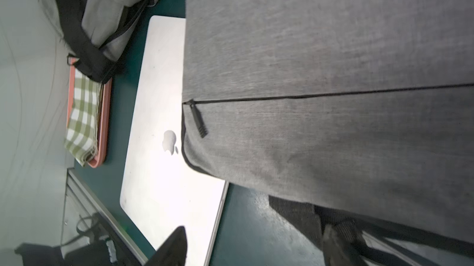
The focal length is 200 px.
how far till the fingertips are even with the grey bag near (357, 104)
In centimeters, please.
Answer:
Looks like 4.8 cm.
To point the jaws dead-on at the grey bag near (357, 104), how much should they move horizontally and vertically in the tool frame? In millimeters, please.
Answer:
Move 62 mm right and 46 mm up.
